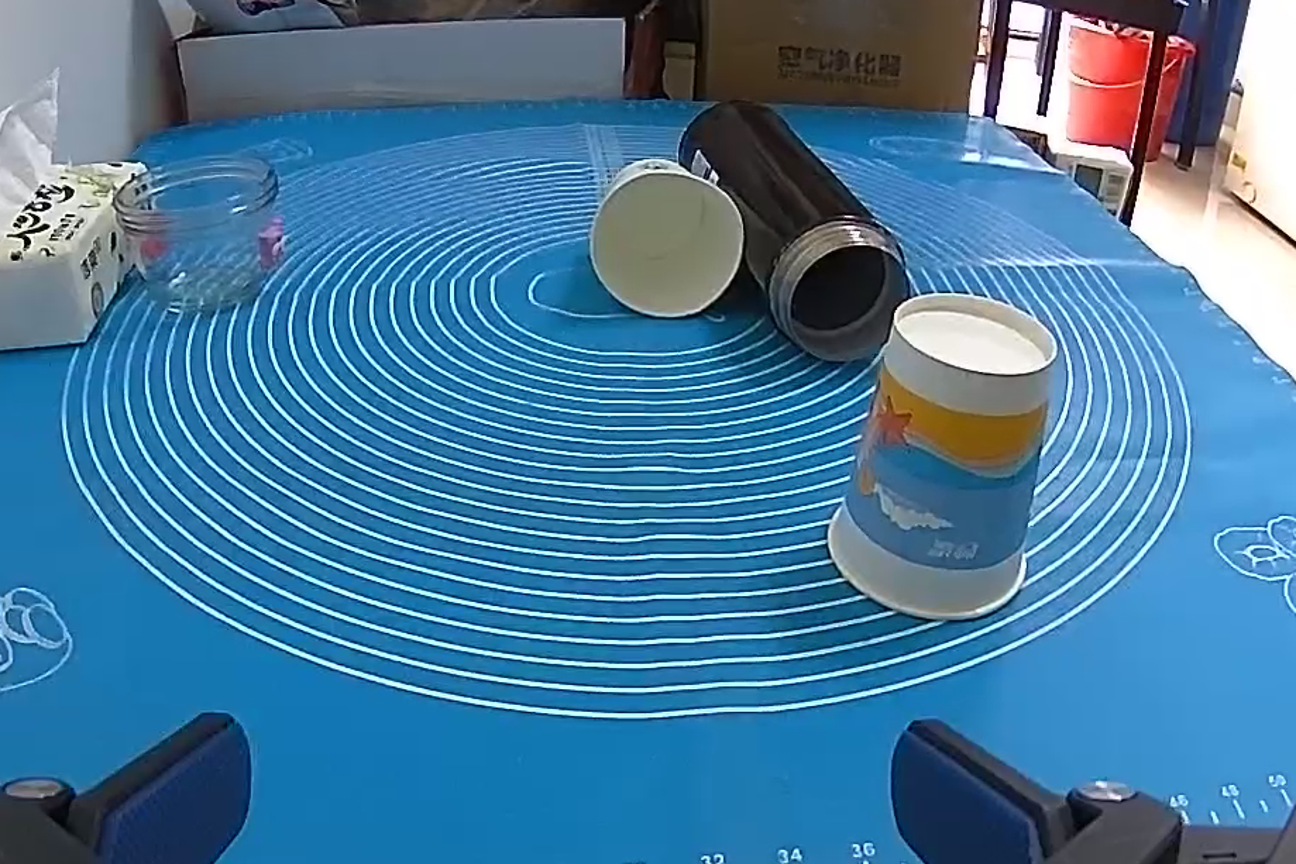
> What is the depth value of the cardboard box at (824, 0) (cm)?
77.4 centimeters.
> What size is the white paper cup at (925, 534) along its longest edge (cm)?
9.9 centimeters.
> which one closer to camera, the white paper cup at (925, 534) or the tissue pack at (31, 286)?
The white paper cup.
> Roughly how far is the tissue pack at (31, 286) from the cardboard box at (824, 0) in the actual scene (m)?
0.638 meters.
